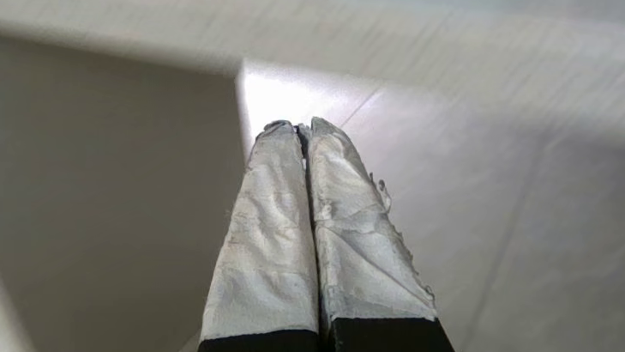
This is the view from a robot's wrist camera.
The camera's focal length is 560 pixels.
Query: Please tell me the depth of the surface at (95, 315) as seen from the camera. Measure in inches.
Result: 36.1in
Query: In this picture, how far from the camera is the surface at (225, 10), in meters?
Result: 0.307m
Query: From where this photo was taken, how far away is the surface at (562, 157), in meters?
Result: 1.727m
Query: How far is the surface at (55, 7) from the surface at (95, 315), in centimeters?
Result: 68.2cm
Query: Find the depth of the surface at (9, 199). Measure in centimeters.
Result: 71.2cm
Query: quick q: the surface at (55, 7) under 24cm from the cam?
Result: no
